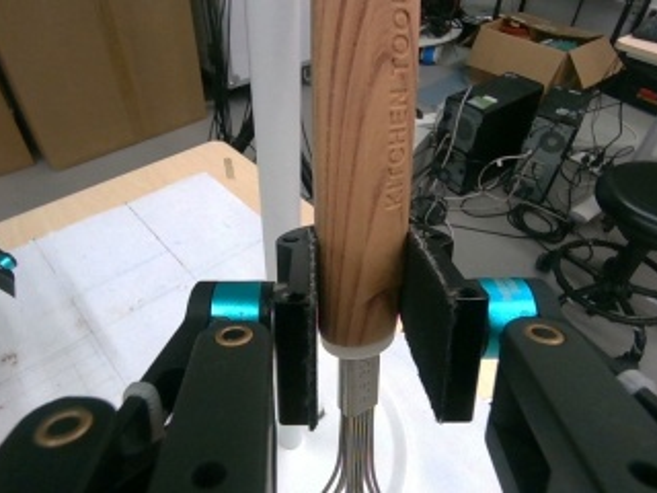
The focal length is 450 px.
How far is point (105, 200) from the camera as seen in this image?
2.206 feet

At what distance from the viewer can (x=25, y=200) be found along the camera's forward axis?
1.66 m

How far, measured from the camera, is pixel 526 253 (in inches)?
61.98

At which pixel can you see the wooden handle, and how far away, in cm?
(362, 163), 8.9 cm

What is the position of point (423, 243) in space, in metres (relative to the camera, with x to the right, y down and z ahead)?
(0.019, -0.001, 0.091)

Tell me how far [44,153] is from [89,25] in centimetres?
52.5

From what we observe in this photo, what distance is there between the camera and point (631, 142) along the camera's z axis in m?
2.16

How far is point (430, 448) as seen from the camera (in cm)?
40.2

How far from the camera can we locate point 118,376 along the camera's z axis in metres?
0.44

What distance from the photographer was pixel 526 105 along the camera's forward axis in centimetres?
166.3

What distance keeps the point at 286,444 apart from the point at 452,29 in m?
3.04

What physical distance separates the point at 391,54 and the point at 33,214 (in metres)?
0.72

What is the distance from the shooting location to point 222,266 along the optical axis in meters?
0.56

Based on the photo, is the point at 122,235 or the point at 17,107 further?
the point at 17,107

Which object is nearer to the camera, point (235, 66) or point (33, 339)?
point (33, 339)

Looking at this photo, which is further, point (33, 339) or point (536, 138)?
point (536, 138)

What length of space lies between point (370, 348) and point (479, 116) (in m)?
1.61

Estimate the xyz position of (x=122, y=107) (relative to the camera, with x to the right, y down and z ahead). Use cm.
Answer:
(-87.1, -58.5, 184.7)
